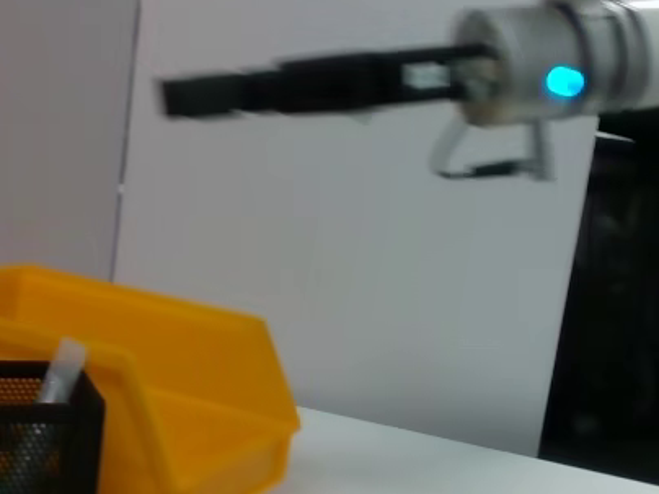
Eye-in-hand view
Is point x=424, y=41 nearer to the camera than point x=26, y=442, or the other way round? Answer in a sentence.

The nearer one is point x=26, y=442.

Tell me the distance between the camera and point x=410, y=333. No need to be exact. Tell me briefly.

Estimated at 0.87 meters.

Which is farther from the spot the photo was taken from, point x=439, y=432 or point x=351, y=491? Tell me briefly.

Looks like point x=439, y=432.

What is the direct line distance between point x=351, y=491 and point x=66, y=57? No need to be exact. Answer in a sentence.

It's about 0.40 meters.

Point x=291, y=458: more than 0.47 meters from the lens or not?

yes

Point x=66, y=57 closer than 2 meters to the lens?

yes

